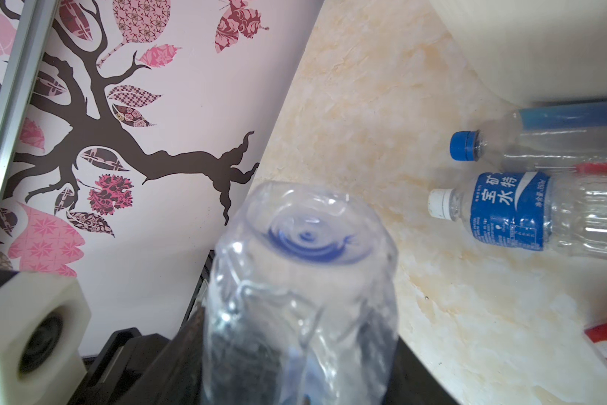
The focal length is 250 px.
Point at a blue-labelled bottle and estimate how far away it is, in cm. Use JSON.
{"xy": [539, 129], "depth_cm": 22.5}
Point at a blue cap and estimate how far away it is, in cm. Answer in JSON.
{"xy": [463, 141], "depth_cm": 26.3}
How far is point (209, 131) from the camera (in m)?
0.60
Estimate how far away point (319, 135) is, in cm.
48.6
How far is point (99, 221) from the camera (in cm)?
52.6
